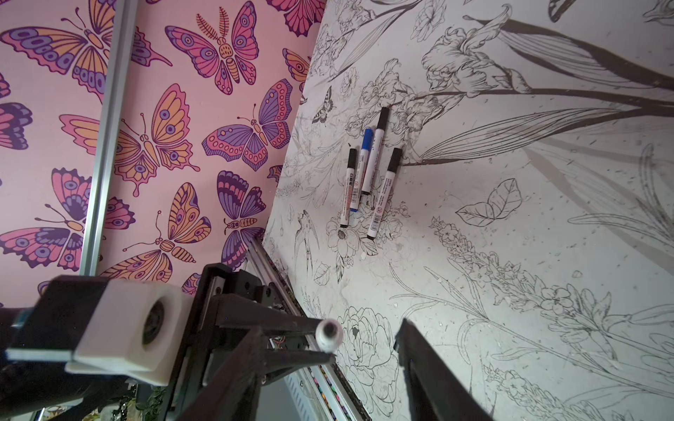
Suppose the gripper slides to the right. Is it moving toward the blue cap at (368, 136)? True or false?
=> true
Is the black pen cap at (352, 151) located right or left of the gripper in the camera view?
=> right
